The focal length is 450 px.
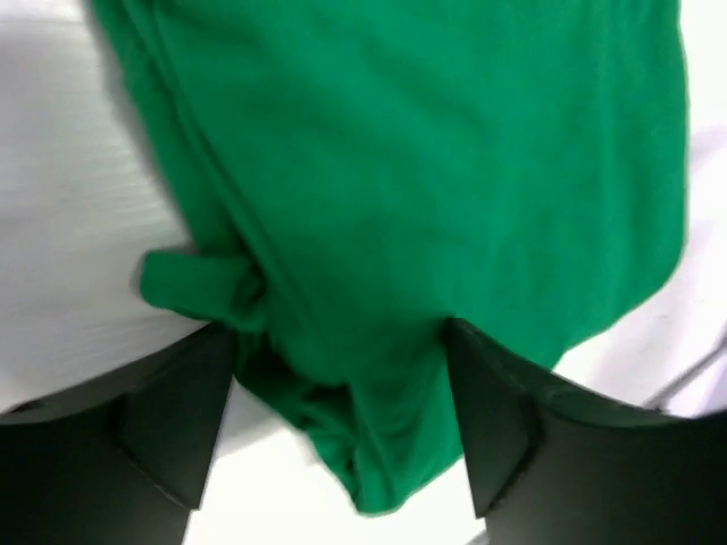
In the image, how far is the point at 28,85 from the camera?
0.096 m

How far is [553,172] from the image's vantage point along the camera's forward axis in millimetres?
167

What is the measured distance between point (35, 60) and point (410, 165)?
0.297 ft

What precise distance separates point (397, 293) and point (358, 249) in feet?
0.064

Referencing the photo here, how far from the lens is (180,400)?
10.4cm

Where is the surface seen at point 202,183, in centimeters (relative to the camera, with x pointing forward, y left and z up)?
(10.9, 3.7, 2.3)

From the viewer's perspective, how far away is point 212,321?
13.5cm

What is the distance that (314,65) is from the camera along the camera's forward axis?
101 millimetres

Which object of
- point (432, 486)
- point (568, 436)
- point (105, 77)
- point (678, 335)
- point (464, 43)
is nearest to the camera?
point (568, 436)

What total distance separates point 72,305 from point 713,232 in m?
0.493

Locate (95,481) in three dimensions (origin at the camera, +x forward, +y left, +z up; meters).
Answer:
(0.071, 0.042, -0.033)

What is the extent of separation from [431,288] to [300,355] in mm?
45

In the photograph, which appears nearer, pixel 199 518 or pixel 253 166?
pixel 253 166

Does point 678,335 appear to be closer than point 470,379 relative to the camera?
No

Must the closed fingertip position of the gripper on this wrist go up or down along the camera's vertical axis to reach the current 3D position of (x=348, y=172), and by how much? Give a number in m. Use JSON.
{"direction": "up", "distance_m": 0.044}

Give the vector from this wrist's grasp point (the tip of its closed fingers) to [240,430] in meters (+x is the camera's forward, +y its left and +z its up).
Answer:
(0.024, 0.039, -0.043)

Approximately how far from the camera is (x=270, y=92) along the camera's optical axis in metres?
0.100

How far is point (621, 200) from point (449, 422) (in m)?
0.123

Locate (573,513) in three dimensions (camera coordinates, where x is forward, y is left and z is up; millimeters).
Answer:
(66, -32, -35)

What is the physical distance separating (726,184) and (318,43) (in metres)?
0.414

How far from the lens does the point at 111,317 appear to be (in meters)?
0.127

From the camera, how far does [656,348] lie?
44.7 centimetres

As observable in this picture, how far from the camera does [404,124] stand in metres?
0.120

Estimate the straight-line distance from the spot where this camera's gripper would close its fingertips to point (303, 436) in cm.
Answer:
7.3

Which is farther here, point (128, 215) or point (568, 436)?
point (128, 215)

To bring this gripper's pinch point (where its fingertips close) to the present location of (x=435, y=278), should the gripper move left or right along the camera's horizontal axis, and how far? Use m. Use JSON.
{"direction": "right", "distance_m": 0.030}

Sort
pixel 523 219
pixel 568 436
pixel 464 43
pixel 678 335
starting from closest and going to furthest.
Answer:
pixel 568 436 < pixel 464 43 < pixel 523 219 < pixel 678 335
